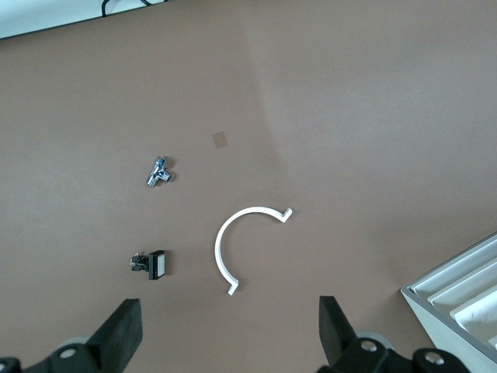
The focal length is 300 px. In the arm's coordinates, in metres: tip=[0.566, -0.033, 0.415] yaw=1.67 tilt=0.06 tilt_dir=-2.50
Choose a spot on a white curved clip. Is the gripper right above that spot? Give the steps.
White curved clip: pixel (262, 210)
Where the gripper would land: (252, 213)
Error right in the image ~ 0.020 m
Error up in the image ~ 0.007 m
Image right, in the arm's axes = (cos(yaw), sin(yaw)) = (cos(1.67), sin(1.67)) = (-0.099, 0.995)
Image up, in the arm's axes = (-sin(yaw), cos(yaw)) = (-0.995, -0.099)
Move = error right * image right + error up * image up = 0.020 * (-0.099, 0.995) + 0.007 * (-0.995, -0.099) = (-0.009, 0.019) m
Target = tip + move = (0.566, -0.033) + (-0.009, 0.019) = (0.557, -0.014) m
Length of the move = sqrt((-0.009)**2 + 0.019**2) = 0.021 m
Lined up (within 0.02 m)? 0.021 >= 0.02, so no
